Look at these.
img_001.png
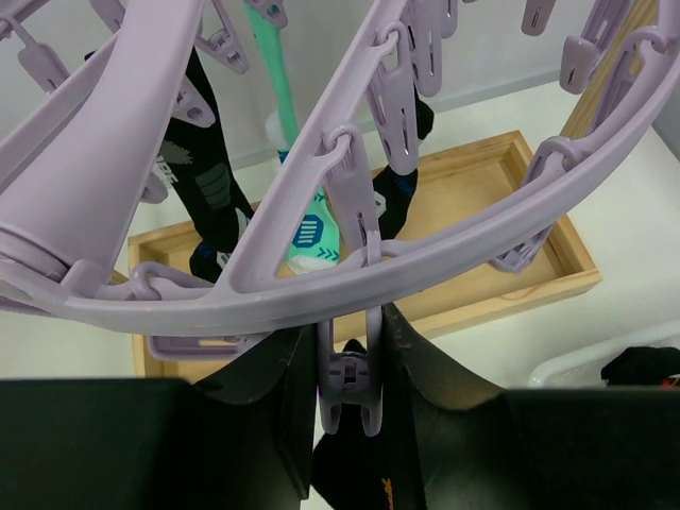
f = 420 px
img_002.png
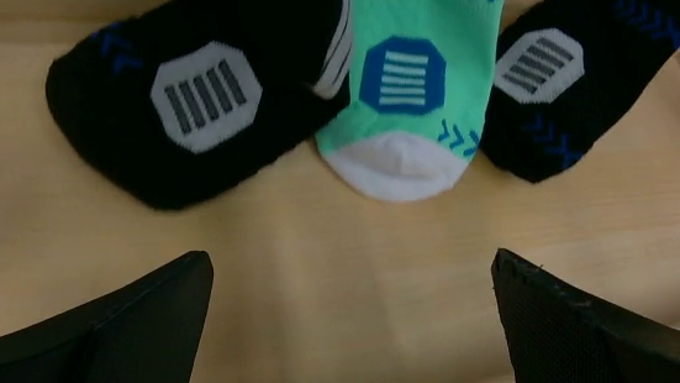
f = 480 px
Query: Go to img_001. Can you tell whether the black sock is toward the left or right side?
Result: Left.
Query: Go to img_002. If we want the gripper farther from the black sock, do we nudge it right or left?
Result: Left.
